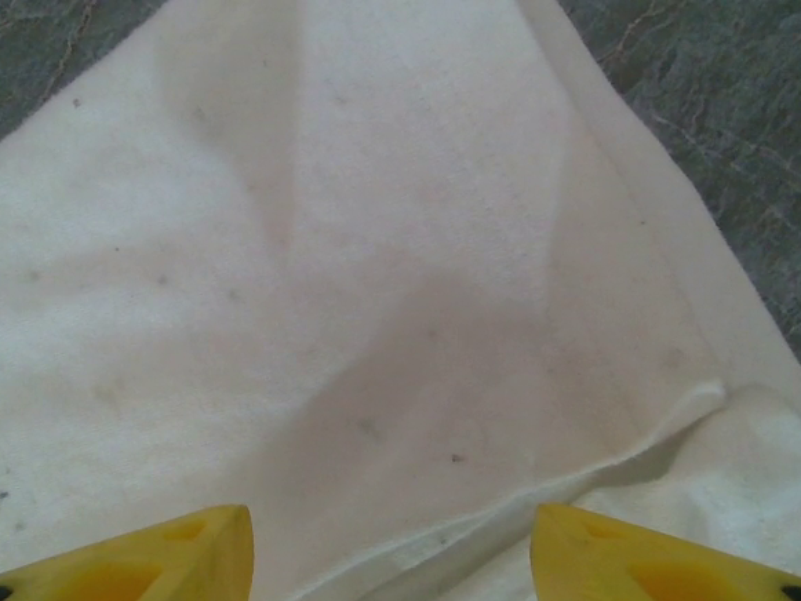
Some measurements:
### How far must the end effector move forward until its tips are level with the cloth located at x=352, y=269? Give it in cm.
about 3.5 centimeters

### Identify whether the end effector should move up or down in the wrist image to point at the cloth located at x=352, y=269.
up

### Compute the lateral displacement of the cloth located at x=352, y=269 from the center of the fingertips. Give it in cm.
0.8 centimeters left

